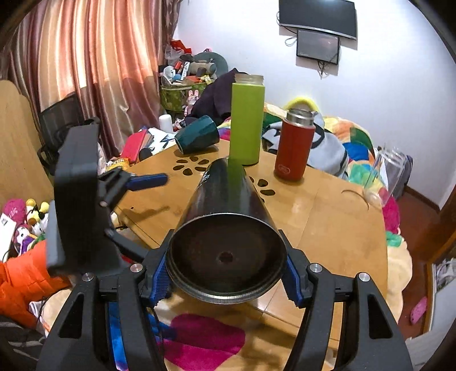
Prompt: If you trim the photo inward from its left edge, which gets cut off first, the red flask or the dark teal cup located at (197, 137)?
[A] the dark teal cup
[B] the red flask
Response: [A] the dark teal cup

Prompt: Taking x as the pixel column, increasing rightward, which object would argmax over x return: the dark teal cup located at (197, 137) or the red flask?
[A] the dark teal cup
[B] the red flask
Response: [B] the red flask

Prompt: If each object's y is its pixel distance from the top edge of the image, which is farther from zero, the red flask or the tall black cup located at (225, 228)?
[A] the tall black cup
[B] the red flask
Response: [A] the tall black cup

Prompt: If a sonar at the camera pinged, whose echo would come back last, the tall black cup located at (225, 228) or the green bottle located at (246, 122)?
[A] the tall black cup
[B] the green bottle
Response: [B] the green bottle

